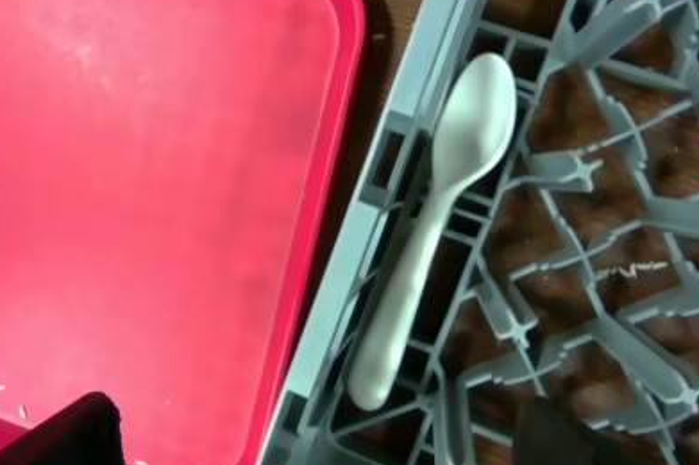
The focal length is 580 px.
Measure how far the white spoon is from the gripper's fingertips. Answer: It measures 15.2 cm.
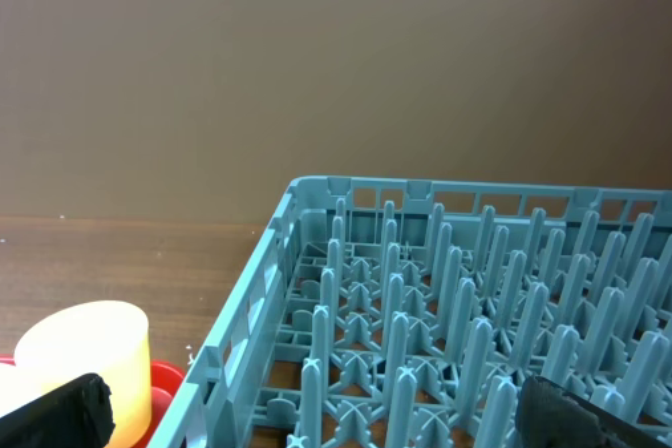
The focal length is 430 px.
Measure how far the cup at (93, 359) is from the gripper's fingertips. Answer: It measures 21.2 cm.
